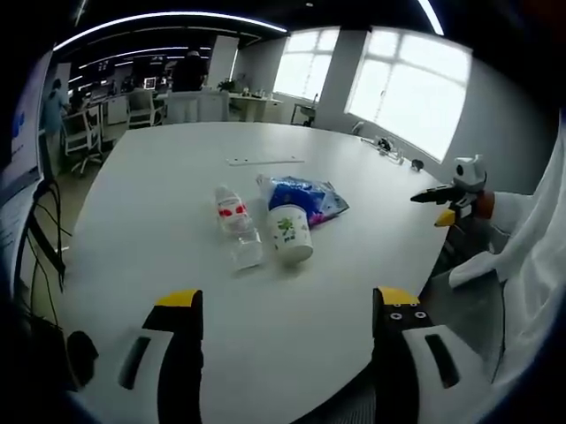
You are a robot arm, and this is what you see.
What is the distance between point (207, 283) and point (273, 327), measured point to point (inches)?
4.4 inches

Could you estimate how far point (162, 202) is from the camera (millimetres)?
336 millimetres

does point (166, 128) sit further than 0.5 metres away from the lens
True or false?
True

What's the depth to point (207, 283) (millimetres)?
234 millimetres

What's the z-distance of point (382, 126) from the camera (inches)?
90.1 inches

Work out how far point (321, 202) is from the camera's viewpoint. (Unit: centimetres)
40.1 centimetres

